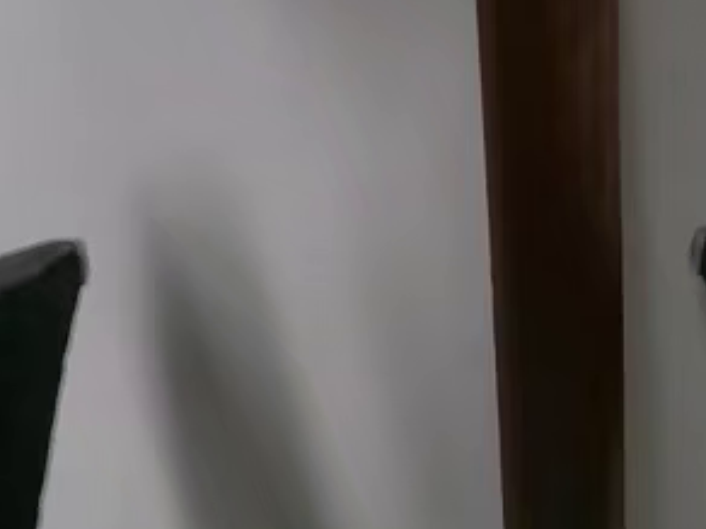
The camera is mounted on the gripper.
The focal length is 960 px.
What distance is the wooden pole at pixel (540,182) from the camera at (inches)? 3.5
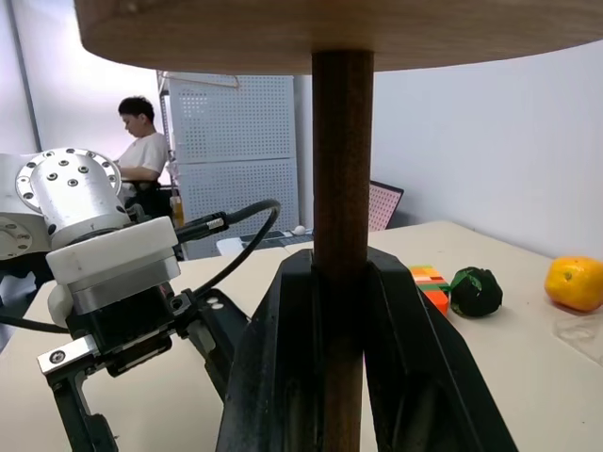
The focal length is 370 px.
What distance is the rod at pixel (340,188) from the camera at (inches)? 3.0
